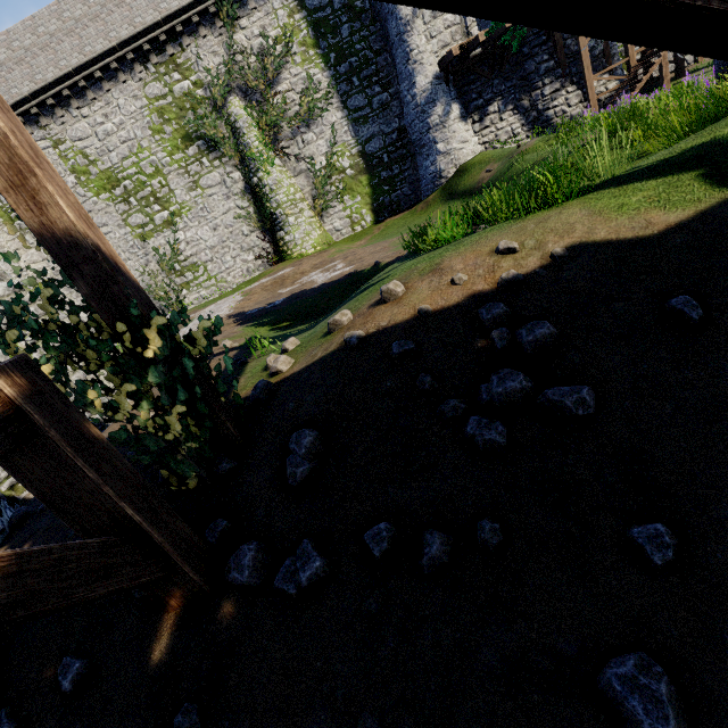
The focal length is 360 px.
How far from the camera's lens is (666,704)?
4.47 ft

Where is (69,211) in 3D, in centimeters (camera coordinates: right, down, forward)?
(-224, -116, 277)

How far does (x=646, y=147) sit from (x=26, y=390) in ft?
35.9

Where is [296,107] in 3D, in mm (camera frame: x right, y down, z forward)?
(-3957, -14997, 21281)

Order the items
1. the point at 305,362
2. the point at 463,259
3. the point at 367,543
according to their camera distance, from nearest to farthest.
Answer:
the point at 367,543 < the point at 463,259 < the point at 305,362

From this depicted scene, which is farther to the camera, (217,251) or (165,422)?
(217,251)

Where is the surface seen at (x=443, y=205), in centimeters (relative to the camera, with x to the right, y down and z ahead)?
(413, -829, 1902)

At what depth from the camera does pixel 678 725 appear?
1.34m

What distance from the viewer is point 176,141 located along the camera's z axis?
21.2 m

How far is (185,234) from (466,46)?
18688 millimetres

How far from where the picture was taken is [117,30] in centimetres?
1872

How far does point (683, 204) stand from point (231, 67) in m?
24.4

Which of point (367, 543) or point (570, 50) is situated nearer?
point (367, 543)

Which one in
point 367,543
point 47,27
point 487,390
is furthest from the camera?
point 47,27

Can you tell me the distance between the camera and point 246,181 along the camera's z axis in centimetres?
2223

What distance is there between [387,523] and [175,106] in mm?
26254

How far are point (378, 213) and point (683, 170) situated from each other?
21822 mm

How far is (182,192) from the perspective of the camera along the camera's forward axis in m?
22.1

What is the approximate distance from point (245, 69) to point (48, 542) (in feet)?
81.4

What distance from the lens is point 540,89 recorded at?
19734mm

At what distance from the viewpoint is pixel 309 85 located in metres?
20.6

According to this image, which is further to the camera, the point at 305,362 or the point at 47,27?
the point at 47,27

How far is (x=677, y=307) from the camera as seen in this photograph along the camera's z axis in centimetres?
266
